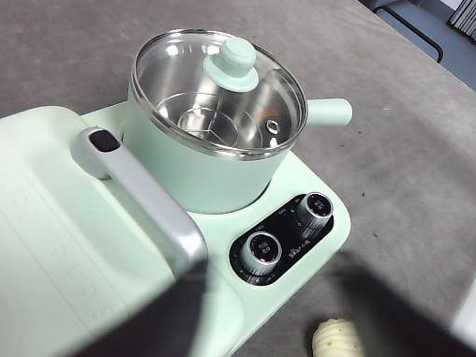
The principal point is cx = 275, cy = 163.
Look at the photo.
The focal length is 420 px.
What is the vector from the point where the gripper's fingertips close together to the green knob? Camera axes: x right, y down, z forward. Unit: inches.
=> [-1.5, -4.2, 8.9]
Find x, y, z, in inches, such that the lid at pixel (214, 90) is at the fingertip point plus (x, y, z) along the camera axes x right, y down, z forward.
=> [-2.2, -3.7, 10.0]
